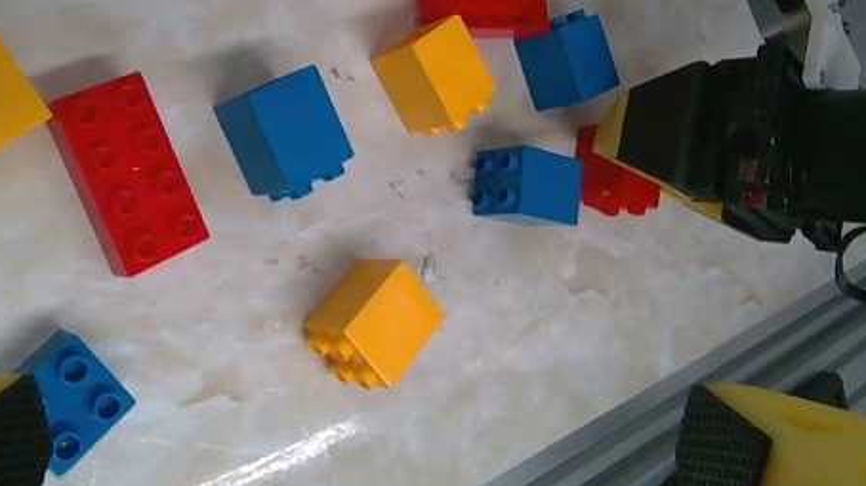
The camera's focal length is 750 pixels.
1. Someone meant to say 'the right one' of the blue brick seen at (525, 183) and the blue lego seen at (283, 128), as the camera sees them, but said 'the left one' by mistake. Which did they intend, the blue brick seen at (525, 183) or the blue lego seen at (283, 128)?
the blue brick
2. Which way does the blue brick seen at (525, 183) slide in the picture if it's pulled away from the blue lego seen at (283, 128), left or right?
right
